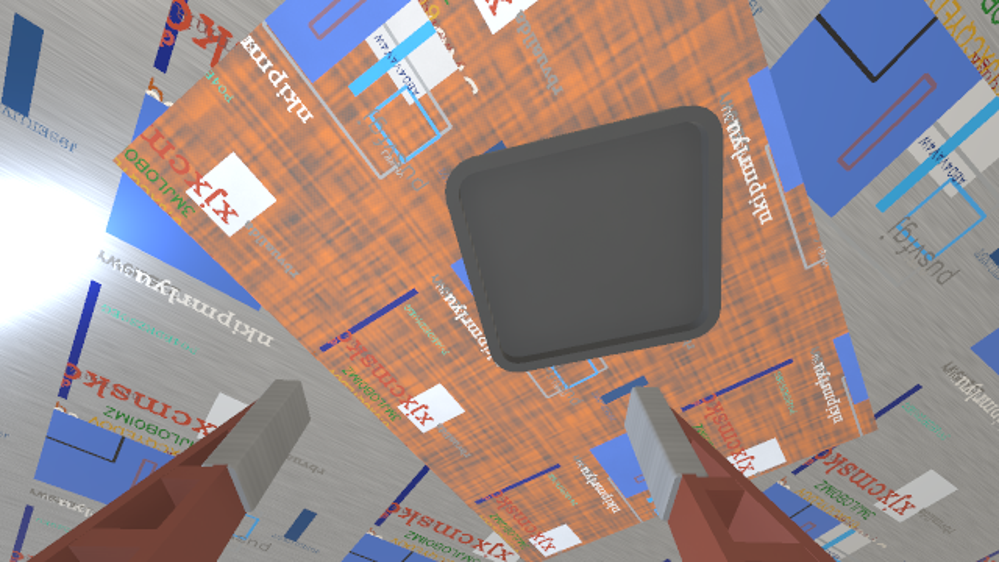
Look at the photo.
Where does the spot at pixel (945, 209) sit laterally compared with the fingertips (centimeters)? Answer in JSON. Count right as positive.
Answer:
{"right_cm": 29.0}
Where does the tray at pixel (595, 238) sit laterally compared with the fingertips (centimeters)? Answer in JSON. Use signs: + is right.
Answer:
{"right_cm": 7.0}
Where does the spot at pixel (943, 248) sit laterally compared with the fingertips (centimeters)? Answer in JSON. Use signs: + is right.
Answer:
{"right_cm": 30.2}
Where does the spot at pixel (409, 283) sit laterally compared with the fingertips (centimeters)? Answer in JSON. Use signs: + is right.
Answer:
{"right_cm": -5.2}
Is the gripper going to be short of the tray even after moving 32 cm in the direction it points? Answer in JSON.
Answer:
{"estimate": false}
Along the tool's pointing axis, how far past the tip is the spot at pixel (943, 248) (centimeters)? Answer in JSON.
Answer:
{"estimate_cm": 14.5}
